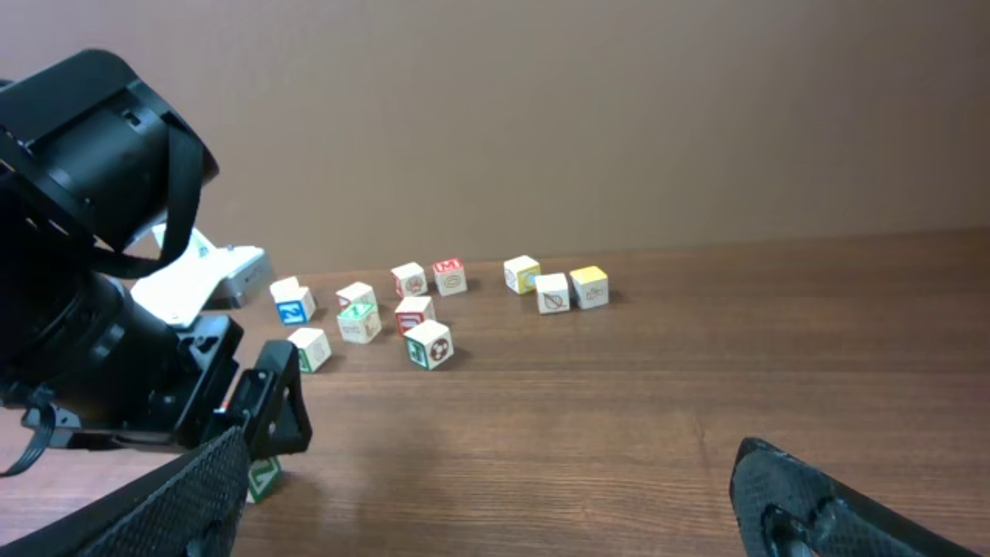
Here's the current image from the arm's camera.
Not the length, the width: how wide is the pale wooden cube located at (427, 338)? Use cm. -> Around 4.1 cm, I'd say.
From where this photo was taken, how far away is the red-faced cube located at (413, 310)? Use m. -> 0.489 m, roughly.
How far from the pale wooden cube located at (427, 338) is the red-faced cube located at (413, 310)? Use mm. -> Somewhere around 55 mm.
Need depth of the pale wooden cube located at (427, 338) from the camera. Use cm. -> It's about 44.2 cm away.
